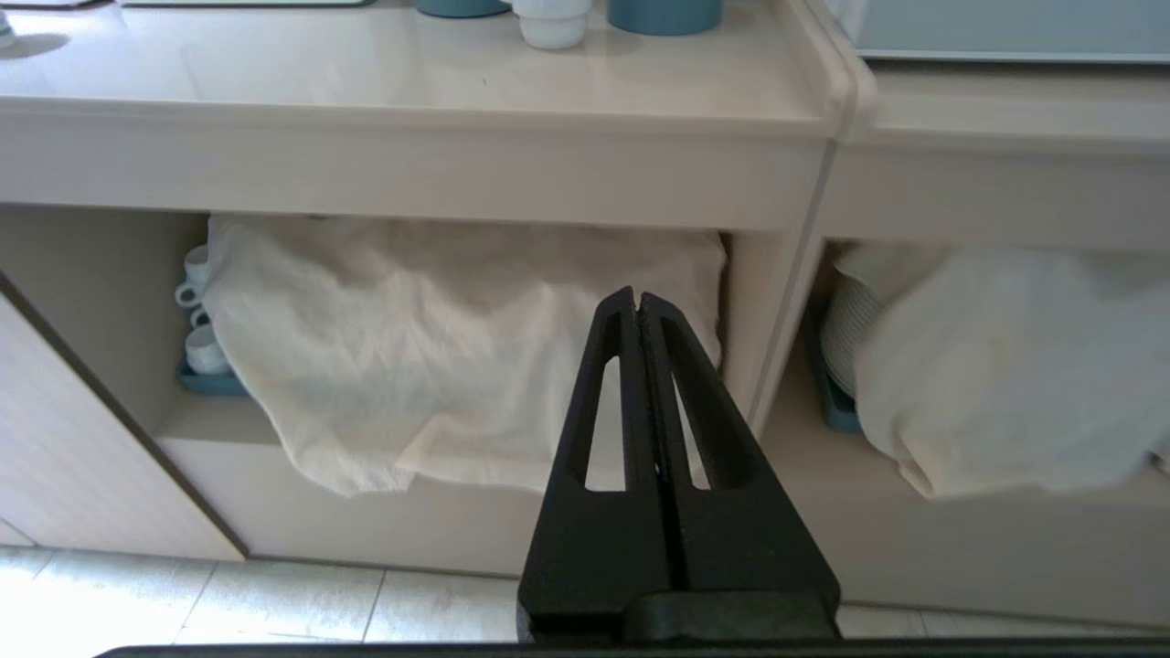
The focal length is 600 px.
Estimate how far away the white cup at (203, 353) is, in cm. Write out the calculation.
Actual span ≈ 6.9 cm
Opposite edges: (193, 331), (213, 374)
Apparent span = √((213 - 193)² + (374 - 331)²) = 47 px
Depth = focal length × actual span / apparent span = 600 × 6.9 / 47 = 88.1 cm
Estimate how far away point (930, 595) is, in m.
0.994
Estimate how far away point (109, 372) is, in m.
0.769
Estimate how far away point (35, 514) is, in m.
1.021
